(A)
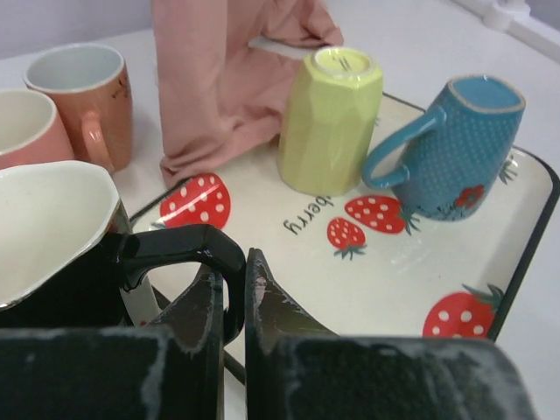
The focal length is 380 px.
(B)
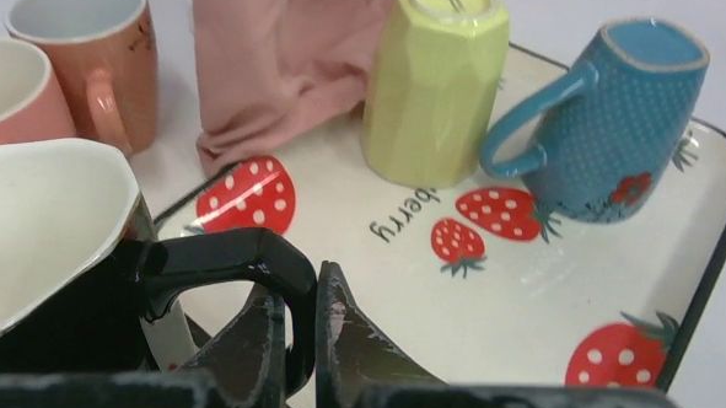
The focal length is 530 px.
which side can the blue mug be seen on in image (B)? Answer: right
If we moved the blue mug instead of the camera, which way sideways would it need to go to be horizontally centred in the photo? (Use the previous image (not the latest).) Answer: left
